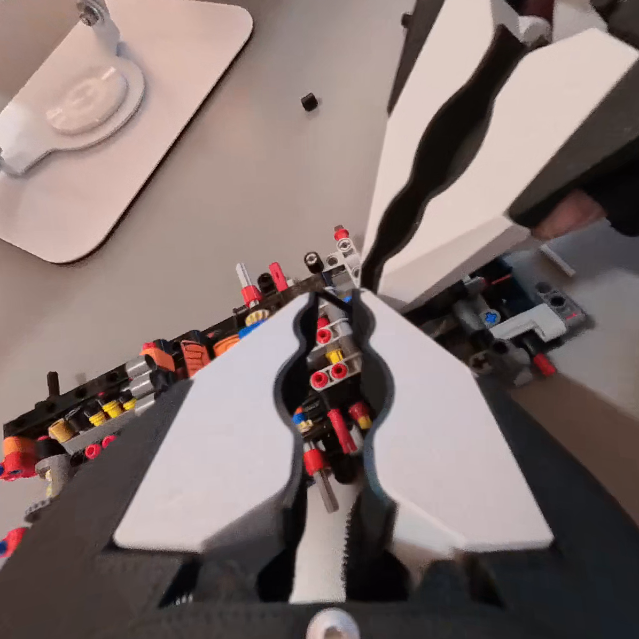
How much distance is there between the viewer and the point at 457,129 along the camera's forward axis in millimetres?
134

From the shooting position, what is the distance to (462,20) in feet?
0.404

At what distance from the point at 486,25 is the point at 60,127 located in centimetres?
29.6

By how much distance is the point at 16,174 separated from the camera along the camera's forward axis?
0.308 meters

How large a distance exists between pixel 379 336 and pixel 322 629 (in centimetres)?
6.8

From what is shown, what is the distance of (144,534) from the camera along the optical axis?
0.064 metres

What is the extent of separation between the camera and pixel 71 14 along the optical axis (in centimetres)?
39.3

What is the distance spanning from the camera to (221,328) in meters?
0.205

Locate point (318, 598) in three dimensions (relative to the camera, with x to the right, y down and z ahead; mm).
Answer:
(1, 109, 162)

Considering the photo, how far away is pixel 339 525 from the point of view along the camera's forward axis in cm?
17.0

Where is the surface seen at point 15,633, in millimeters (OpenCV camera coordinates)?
(-37, 39, 53)

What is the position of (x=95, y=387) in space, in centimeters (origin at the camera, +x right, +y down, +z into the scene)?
(-10.0, 3.2, 19.8)

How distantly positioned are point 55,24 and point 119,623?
0.489 metres

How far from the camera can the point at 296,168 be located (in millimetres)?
256

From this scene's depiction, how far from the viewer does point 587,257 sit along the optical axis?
0.189m
